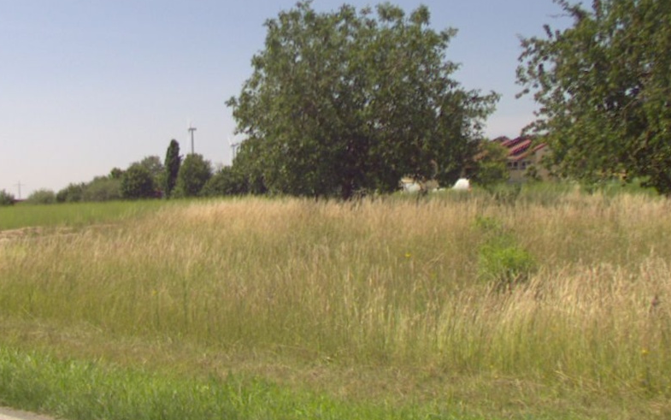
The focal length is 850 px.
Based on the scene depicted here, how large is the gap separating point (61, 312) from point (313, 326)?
4360mm

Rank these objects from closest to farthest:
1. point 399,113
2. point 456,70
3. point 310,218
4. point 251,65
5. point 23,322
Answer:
point 23,322 < point 310,218 < point 399,113 < point 456,70 < point 251,65

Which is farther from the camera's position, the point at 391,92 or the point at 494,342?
the point at 391,92

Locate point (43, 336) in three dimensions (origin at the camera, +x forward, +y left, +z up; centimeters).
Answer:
(1083, 385, -162)

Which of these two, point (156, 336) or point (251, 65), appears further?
point (251, 65)

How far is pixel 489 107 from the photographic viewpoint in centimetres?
3378

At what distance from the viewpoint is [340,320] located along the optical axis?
10447 millimetres

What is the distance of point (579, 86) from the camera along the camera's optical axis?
24.4 m

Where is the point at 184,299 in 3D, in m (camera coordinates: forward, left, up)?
(11.85, 2.14, -1.23)

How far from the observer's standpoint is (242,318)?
10.5 m

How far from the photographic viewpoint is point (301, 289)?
11567 millimetres

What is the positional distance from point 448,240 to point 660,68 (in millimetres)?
7757

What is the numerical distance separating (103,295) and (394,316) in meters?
4.86

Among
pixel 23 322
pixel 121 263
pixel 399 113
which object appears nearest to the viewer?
pixel 23 322

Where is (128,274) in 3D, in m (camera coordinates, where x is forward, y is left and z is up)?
(14.54, 3.61, -1.08)

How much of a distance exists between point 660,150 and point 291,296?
17.5 meters

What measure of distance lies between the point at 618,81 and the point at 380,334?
15595 mm

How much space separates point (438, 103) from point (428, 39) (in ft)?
8.60

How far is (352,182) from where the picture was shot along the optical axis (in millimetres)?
30900

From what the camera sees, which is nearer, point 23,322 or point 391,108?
point 23,322

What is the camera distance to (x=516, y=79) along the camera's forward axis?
2555 cm

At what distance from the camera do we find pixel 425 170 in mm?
29794

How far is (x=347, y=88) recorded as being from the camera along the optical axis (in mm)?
30911
